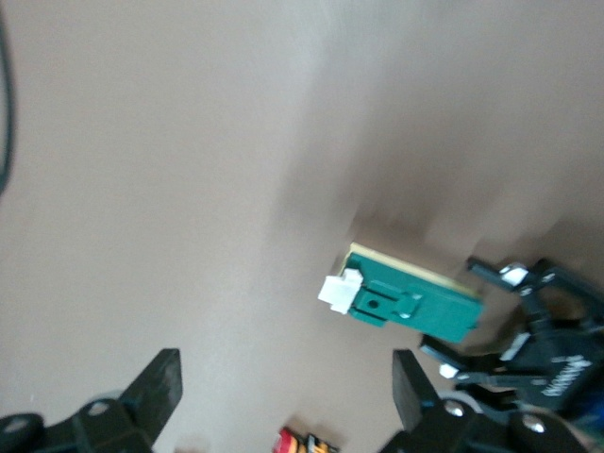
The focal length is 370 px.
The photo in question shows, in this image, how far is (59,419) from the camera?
49.2 centimetres

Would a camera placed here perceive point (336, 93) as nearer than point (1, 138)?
Yes

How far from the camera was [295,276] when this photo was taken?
0.34 m

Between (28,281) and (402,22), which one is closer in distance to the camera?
(402,22)

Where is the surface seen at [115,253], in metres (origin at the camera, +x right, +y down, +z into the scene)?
(-0.187, 0.025, 0.359)

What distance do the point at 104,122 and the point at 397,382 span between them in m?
0.30

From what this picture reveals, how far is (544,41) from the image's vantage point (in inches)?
9.35

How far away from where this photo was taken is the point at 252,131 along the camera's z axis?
0.29 meters

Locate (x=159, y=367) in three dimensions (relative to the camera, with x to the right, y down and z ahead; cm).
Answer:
(-5.2, 5.1, 13.1)

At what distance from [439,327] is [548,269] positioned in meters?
0.09

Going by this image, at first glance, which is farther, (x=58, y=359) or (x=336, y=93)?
(x=58, y=359)

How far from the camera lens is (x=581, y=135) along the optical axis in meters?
0.26

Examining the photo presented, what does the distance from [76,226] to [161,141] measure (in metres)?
0.13

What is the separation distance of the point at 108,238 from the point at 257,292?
6.08 inches

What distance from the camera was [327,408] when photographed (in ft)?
1.33

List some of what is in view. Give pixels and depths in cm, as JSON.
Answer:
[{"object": "switch", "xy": [406, 301], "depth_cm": 29.7}]

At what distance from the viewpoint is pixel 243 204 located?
31.6cm

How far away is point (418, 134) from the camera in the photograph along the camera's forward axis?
0.893 ft
